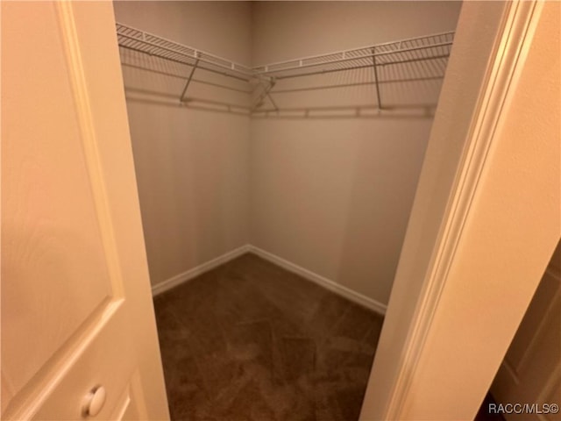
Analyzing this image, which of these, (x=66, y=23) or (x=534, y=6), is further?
(x=534, y=6)

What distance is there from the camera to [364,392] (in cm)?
134

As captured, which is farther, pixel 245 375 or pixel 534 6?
pixel 245 375

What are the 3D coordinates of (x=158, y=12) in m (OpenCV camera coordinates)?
(-0.78, -1.27, 1.58)

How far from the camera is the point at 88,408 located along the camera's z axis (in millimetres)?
393

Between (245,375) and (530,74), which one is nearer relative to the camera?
(530,74)

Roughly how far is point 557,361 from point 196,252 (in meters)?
2.24

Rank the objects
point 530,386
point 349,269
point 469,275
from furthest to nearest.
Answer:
point 349,269 > point 530,386 > point 469,275

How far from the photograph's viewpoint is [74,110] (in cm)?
36

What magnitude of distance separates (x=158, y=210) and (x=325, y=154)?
1368mm

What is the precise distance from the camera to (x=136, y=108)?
1.62m

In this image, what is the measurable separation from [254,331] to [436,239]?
145cm

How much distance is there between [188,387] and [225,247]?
4.36ft

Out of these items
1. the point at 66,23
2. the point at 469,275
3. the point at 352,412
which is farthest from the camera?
the point at 352,412

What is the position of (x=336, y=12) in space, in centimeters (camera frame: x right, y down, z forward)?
(38, -135, 168)

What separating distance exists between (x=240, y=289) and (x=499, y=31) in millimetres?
2088

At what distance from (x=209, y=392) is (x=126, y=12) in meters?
2.19

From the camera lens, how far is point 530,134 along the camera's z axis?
49 centimetres

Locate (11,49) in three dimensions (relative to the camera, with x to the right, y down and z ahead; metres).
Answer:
(-0.27, -0.16, 0.25)

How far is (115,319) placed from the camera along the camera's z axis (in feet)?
1.60

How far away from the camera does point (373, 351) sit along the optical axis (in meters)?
1.58

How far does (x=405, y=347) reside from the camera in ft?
2.32

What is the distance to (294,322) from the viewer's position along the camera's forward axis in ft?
5.88
